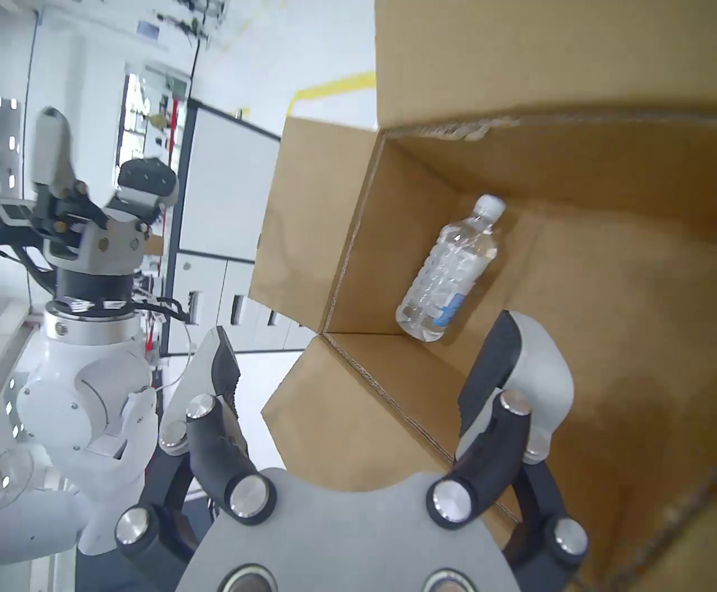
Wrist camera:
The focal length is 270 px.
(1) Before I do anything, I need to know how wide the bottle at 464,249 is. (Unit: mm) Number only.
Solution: 62
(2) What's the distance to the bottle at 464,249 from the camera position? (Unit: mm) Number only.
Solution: 307
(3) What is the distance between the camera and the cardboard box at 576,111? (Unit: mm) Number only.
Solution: 139
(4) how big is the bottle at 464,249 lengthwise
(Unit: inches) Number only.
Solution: 7.5
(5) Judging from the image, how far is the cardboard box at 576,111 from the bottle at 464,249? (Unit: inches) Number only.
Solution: 6.9
